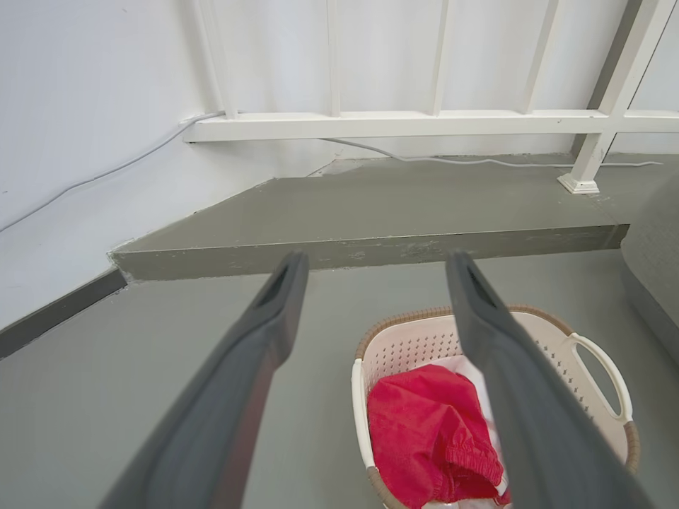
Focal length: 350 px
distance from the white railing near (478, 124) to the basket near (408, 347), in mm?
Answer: 464 mm.
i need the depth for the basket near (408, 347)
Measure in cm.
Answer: 48.3 cm.
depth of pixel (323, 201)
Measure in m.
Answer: 0.774 m.
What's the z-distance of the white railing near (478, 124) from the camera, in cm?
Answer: 65.8 cm.
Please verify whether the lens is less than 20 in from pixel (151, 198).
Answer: No.
